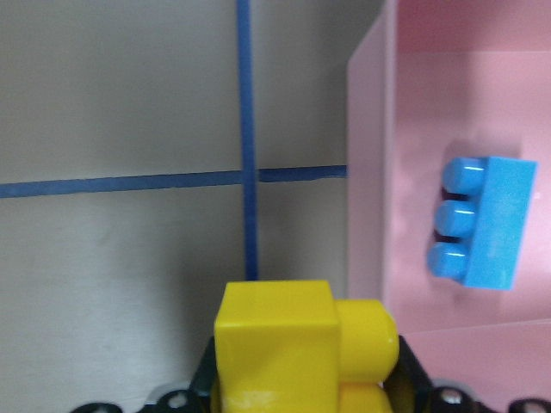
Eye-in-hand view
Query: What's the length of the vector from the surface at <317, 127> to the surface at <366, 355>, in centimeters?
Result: Approx. 19.9 cm
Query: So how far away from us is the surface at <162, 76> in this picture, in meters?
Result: Approx. 0.283 m
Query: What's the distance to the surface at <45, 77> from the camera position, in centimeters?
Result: Approx. 27.2 cm
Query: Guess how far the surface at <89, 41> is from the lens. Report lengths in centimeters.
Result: Approx. 27.5 cm
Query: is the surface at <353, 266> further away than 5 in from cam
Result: Yep
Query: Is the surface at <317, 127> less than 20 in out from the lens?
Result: Yep
